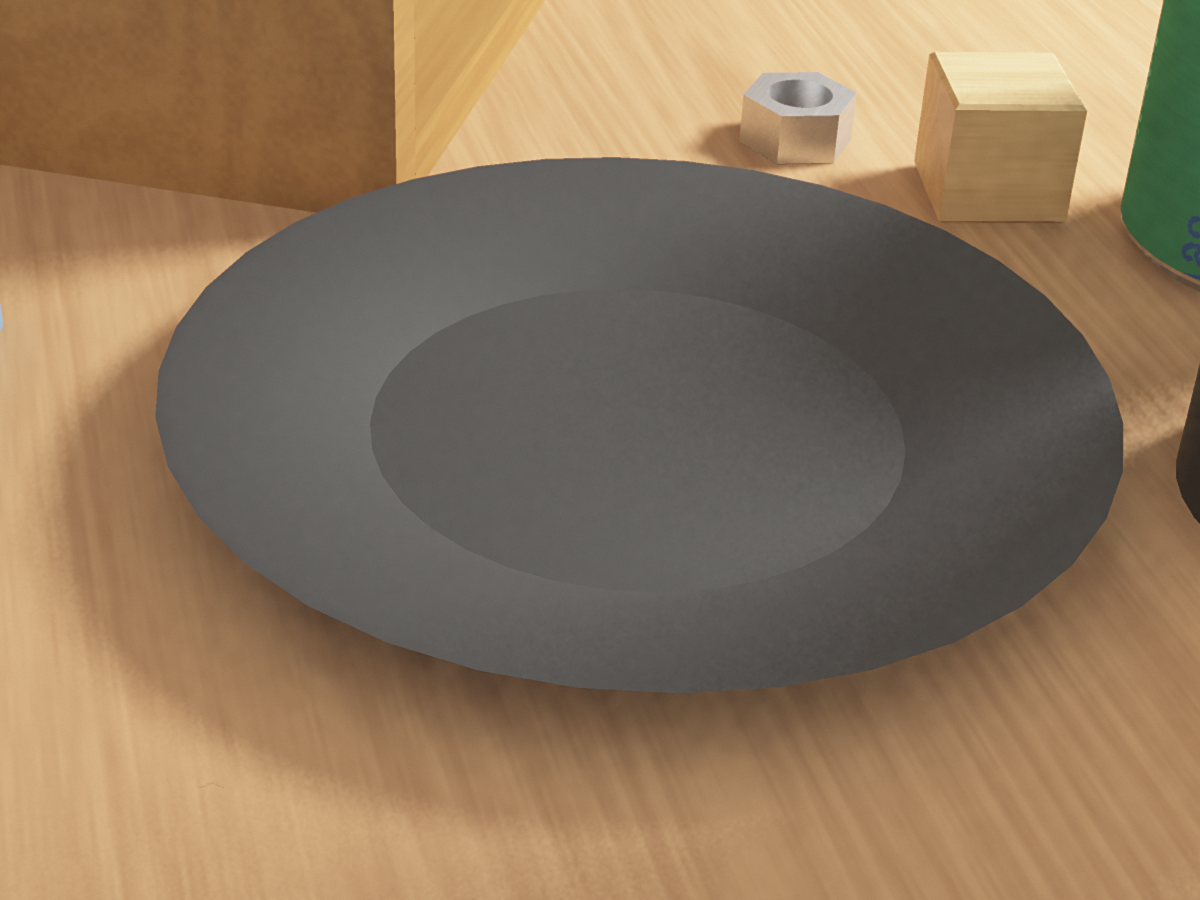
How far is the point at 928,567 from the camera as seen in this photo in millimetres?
373

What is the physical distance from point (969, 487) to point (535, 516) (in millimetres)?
83

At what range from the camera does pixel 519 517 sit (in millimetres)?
392

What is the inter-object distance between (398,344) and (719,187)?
92 millimetres

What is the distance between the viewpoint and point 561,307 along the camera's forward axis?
45.6 cm

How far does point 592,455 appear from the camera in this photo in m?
0.410

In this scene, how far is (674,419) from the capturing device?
42.2 cm

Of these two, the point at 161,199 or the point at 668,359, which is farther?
the point at 161,199

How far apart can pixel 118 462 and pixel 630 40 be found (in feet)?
0.778

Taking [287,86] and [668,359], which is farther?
[287,86]

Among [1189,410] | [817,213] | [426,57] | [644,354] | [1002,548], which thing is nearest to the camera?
[1002,548]

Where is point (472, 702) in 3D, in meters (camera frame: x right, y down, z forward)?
(-0.022, 0.043, 0.355)

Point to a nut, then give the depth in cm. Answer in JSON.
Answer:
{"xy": [797, 117], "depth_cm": 51.9}

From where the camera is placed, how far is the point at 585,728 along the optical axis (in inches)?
13.82

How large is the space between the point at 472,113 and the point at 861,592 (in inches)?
8.84

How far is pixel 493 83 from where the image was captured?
0.559m

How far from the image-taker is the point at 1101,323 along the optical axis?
46.8 cm

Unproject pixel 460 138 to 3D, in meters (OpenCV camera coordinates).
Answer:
(-0.036, -0.080, 0.531)
